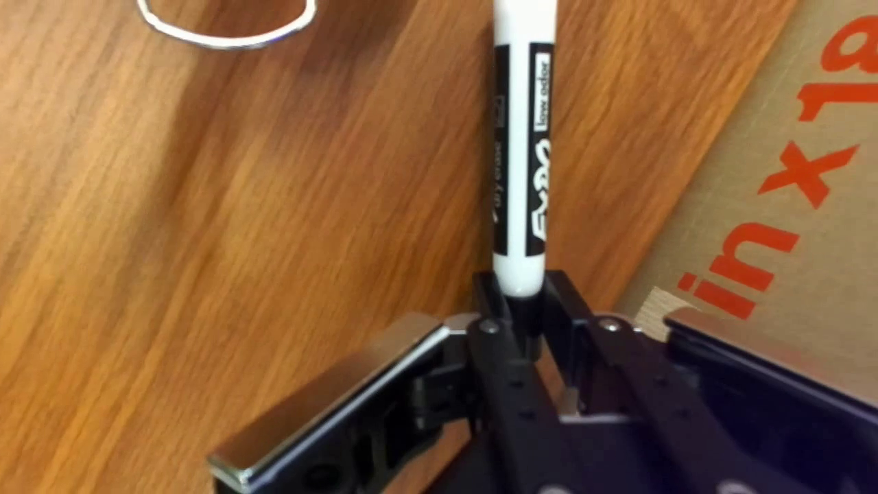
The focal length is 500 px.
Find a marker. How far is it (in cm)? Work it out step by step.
Position in the image: (523, 173)
Opposite edges: (493, 149), (550, 149)
Span in the image = 550 - 493 = 57 px
Actual span ≈ 1.6 cm
Distance from the camera = focal length × actual span / span in the image = 500 × 1.6 / 57 = 14.0 cm
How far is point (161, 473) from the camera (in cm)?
17.7
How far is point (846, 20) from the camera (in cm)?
17.5
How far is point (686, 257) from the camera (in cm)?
19.2
